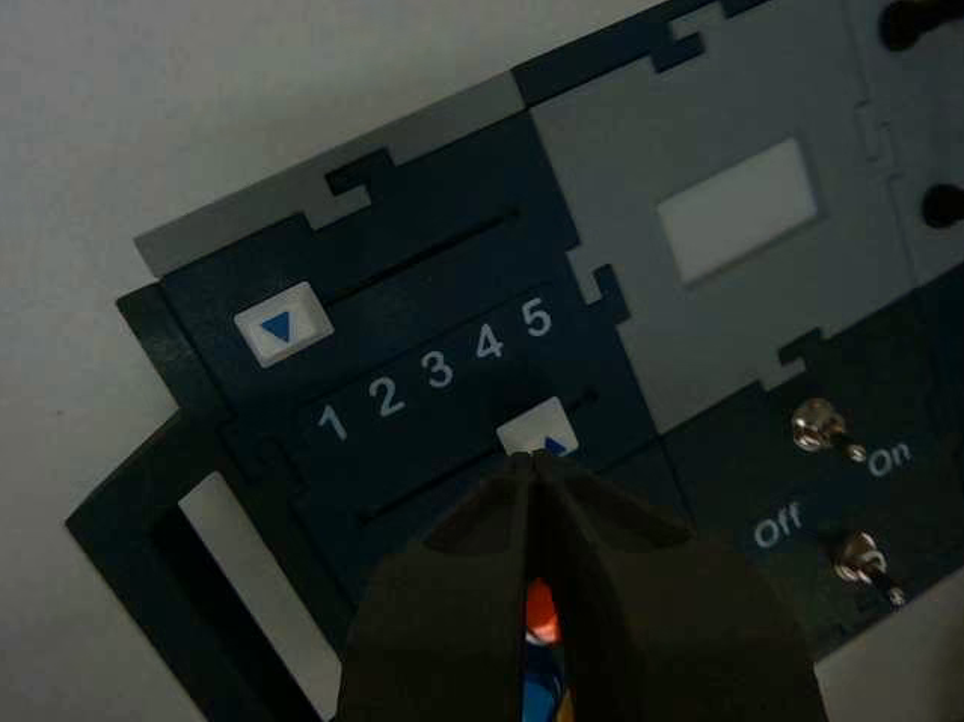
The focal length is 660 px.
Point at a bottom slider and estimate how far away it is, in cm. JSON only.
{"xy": [539, 428], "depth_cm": 17.7}
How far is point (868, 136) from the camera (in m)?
0.20
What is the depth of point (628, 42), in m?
0.17
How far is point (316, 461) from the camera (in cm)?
16.7
